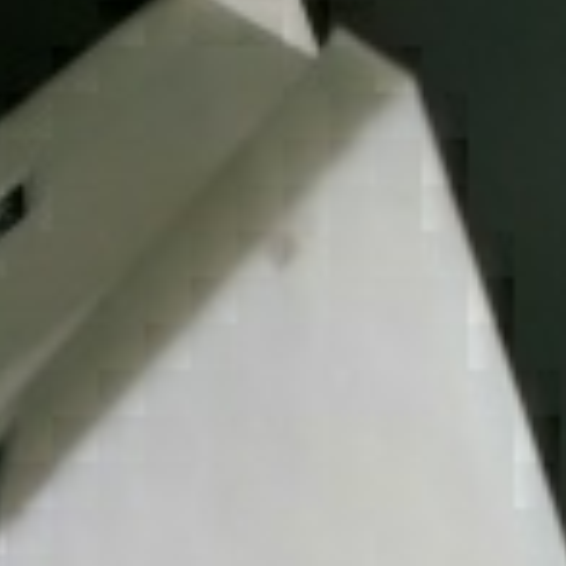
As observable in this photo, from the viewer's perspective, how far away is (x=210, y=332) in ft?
0.28

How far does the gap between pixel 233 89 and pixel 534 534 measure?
7.9 centimetres

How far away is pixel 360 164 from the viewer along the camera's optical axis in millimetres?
87

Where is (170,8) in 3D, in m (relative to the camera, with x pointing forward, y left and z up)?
(0.234, 0.029, 0.040)

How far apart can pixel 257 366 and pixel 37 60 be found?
17.9cm

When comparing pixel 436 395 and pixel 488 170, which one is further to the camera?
pixel 488 170

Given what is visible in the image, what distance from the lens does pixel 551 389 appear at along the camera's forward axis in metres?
0.31

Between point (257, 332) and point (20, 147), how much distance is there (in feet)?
0.47

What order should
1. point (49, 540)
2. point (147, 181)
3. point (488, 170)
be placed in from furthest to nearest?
1. point (488, 170)
2. point (147, 181)
3. point (49, 540)

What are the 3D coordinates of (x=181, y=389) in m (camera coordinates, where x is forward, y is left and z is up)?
(0.086, 0.010, -0.006)

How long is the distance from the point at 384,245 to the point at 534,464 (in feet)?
0.06

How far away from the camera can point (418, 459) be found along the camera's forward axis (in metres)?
0.09

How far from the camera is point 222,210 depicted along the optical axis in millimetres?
99

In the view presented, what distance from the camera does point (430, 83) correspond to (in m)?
0.29

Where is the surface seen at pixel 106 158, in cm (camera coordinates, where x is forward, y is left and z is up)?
(16.9, 3.3, 1.3)

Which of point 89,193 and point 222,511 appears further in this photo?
point 89,193

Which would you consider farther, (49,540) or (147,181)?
(147,181)

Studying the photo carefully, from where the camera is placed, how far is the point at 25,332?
0.13m

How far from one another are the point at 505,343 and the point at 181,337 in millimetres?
233

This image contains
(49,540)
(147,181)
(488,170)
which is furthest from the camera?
(488,170)

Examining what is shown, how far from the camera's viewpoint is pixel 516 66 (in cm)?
29.3

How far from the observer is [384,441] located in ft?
0.29
